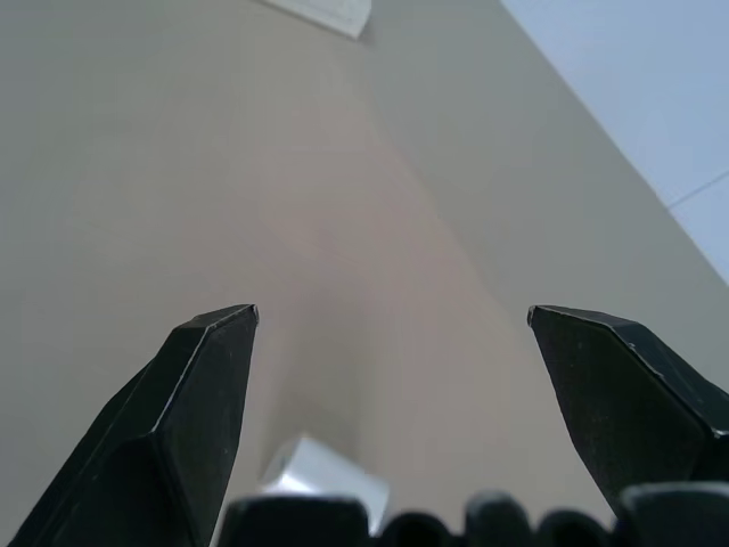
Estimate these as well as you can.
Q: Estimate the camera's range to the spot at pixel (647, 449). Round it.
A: About 0.07 metres.
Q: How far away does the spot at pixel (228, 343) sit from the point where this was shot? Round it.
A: About 0.08 metres.
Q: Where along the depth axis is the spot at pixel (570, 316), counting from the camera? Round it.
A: About 0.09 metres.
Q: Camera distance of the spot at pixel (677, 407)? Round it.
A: About 0.06 metres.
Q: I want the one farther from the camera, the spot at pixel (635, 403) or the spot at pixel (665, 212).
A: The spot at pixel (665, 212).
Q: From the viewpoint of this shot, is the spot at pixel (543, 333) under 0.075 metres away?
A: No.
